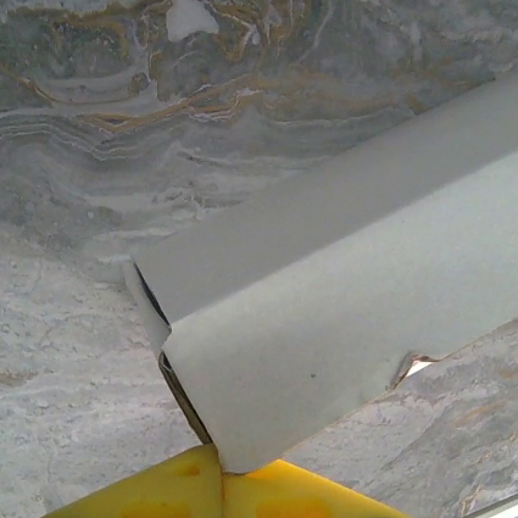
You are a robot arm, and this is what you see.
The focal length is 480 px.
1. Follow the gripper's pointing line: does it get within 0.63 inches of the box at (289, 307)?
No
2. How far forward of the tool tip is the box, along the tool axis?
0.4 inches
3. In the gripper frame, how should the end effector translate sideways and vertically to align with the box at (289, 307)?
Right by 0.5 inches, then up by 1.2 inches
